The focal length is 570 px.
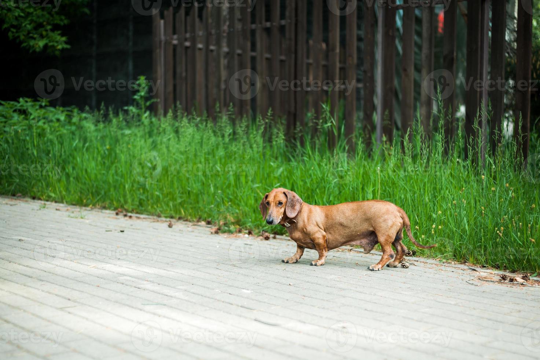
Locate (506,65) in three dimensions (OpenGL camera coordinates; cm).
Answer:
(411, 198, -991)

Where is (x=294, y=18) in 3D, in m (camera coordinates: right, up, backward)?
(0.40, 2.60, -9.19)

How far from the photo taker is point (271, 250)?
20.1ft

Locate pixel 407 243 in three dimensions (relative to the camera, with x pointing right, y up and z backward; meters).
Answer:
(1.42, -0.66, -5.91)

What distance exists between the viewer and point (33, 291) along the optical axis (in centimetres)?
410

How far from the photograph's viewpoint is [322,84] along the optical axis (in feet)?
29.1

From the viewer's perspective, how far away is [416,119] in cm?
764

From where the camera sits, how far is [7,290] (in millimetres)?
4098

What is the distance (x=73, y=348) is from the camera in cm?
297

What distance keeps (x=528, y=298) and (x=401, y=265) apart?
50.7 inches

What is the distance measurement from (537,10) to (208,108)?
237 inches

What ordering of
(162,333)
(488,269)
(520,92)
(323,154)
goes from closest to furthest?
1. (162,333)
2. (488,269)
3. (520,92)
4. (323,154)

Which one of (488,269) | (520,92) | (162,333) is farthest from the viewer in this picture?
(520,92)

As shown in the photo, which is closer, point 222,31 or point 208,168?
point 208,168

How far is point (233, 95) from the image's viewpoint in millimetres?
10375

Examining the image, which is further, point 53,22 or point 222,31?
point 53,22

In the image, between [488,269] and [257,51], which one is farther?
[257,51]

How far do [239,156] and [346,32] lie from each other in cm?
233

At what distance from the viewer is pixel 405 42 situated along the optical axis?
7465 mm

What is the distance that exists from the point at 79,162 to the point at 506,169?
6797 mm

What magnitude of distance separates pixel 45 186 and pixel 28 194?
567mm

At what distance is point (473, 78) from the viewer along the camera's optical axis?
22.6 feet

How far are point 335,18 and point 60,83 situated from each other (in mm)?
13117
